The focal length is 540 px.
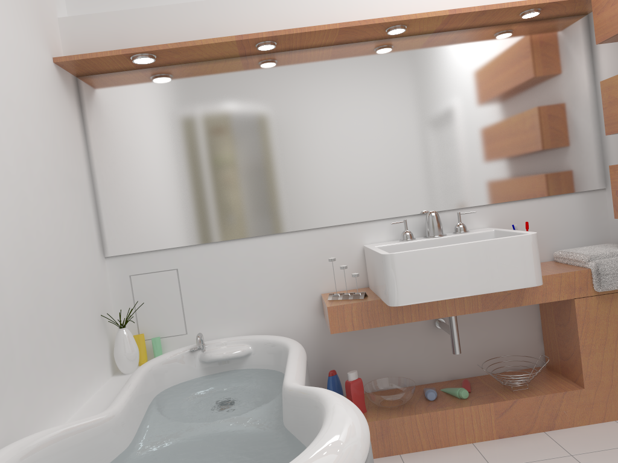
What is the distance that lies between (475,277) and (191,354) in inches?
52.8

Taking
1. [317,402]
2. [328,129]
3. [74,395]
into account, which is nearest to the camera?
[317,402]

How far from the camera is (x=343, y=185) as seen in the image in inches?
105

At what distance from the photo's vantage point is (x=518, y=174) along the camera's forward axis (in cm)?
272

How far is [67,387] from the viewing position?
6.68 ft

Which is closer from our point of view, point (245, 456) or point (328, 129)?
point (245, 456)

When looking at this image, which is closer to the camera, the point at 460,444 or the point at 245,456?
the point at 245,456

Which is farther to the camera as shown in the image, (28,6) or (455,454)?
(455,454)

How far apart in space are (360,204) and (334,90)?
58 cm

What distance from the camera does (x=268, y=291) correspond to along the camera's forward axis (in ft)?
8.83

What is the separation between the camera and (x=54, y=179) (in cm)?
217

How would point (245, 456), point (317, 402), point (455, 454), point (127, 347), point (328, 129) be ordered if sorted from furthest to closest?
point (328, 129) > point (127, 347) > point (455, 454) > point (245, 456) > point (317, 402)

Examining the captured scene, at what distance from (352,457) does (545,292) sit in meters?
1.60

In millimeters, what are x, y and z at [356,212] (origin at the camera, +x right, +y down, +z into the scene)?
(238, -96, 2689)

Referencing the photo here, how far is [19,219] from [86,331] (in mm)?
642

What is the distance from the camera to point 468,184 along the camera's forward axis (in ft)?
8.90

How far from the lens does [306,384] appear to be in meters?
2.03

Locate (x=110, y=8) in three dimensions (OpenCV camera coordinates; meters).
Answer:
(-0.96, -1.08, 2.59)

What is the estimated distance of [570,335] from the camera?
2484 mm

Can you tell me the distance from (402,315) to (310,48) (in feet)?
4.49

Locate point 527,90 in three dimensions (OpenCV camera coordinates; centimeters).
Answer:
(110, -71, 270)

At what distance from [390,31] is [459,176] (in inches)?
30.9

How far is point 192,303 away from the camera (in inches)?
105
